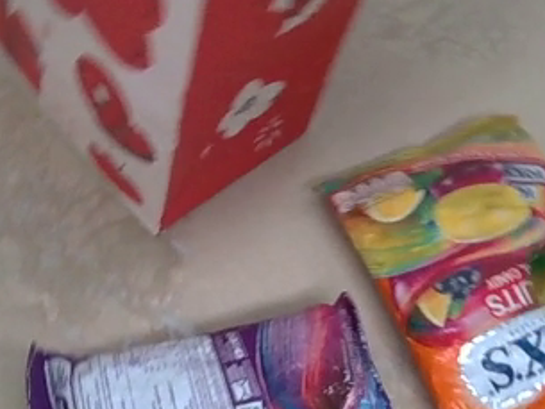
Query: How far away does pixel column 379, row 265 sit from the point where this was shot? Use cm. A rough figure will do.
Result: 35 centimeters
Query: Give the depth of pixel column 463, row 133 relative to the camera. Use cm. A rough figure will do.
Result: 40 centimeters
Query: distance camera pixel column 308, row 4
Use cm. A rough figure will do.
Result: 28 centimeters
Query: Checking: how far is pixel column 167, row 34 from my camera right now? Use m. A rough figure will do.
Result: 0.24 meters
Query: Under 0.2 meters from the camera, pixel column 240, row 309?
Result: no
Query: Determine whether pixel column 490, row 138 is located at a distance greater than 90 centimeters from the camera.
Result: no
